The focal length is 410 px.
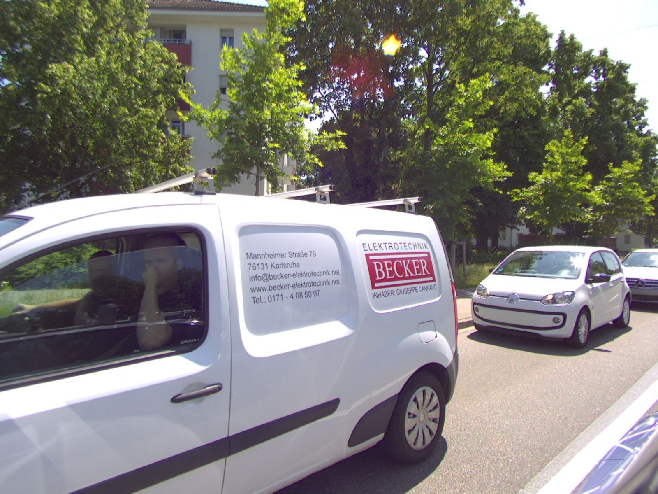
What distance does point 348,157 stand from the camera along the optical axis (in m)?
16.3

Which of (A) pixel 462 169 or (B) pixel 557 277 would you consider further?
(A) pixel 462 169

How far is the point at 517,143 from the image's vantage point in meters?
24.6

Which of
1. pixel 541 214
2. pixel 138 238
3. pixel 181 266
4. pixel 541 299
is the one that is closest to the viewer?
pixel 138 238

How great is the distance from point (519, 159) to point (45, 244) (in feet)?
99.5

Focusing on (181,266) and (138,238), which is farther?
(181,266)

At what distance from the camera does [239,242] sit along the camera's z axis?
2.04m

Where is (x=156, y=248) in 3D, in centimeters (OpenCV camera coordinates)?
(-87, 1, 200)

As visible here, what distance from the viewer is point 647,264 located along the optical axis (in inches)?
475

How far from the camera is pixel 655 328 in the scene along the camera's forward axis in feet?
25.4

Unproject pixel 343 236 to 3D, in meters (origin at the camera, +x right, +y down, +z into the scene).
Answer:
(0.09, -0.06, 2.59)

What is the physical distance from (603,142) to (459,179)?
26794mm

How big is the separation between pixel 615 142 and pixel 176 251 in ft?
124

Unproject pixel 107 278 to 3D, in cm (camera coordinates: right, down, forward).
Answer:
(-135, 18, 240)

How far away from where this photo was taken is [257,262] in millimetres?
2059

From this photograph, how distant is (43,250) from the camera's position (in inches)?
57.0

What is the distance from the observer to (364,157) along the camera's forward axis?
16474mm

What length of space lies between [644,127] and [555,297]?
39.8 meters

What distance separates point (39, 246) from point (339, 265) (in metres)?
1.55

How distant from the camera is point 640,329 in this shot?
7616 mm

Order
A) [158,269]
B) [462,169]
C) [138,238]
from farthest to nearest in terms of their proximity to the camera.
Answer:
[462,169], [158,269], [138,238]

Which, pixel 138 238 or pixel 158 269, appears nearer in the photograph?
pixel 138 238

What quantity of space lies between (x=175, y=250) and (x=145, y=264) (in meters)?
0.35
